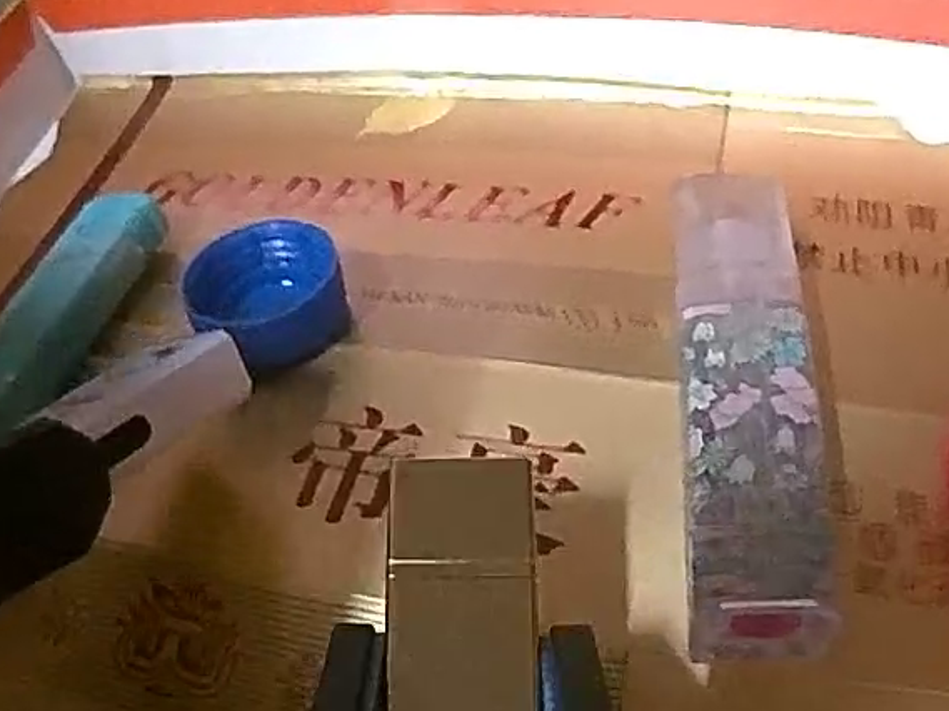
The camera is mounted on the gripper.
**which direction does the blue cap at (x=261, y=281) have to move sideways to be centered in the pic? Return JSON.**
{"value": "right"}

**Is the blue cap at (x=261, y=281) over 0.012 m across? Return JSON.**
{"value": true}

